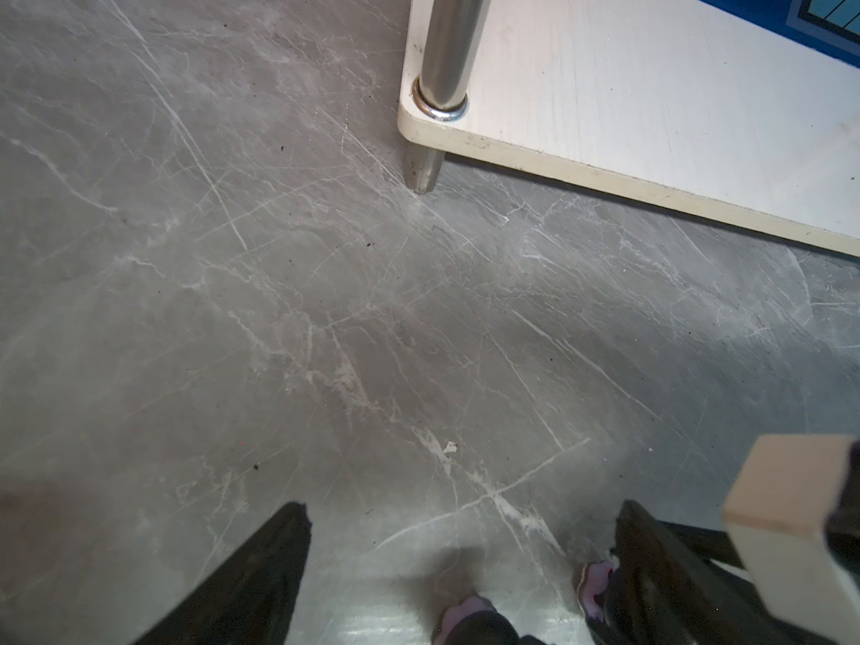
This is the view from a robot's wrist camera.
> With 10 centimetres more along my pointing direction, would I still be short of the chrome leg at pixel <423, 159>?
Yep
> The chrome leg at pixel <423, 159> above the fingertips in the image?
Yep.
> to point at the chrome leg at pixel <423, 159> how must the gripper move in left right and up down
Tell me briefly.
About 2.5 centimetres to the left and 6.8 centimetres up.
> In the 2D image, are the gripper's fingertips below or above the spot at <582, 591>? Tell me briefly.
In the 2D image, the gripper's fingertips are above the spot at <582, 591>.
